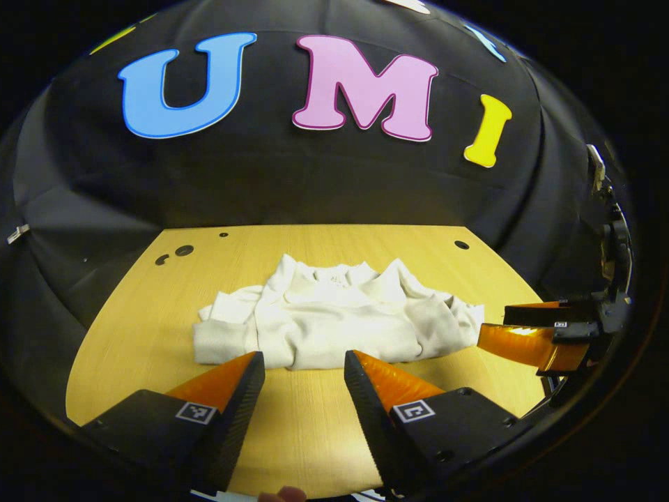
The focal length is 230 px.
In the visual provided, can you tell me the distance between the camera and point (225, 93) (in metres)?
0.28

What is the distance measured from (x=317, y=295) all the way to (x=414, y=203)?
0.41 meters

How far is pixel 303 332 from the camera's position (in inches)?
11.84

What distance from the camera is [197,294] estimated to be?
0.38 meters

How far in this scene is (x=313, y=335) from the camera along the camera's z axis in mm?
295

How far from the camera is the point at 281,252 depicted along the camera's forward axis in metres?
0.53

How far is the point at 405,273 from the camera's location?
40.6 centimetres

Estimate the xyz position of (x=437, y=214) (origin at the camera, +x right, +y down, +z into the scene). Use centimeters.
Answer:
(33.5, -13.2, 65.4)

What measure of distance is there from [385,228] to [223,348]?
579 millimetres

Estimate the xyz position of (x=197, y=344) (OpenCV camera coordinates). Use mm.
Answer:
(-194, 156, 252)

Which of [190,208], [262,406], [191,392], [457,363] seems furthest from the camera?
[190,208]

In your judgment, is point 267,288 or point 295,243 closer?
point 267,288

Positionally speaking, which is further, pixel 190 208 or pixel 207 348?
pixel 190 208

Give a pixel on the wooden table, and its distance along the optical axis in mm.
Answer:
(303,418), 208 mm

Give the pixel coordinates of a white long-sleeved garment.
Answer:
(332, 317)

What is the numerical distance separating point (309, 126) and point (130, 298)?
0.57 metres

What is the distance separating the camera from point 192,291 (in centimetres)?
38.6

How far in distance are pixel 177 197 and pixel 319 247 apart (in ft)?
1.29

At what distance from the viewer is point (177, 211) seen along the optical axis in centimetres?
46.6
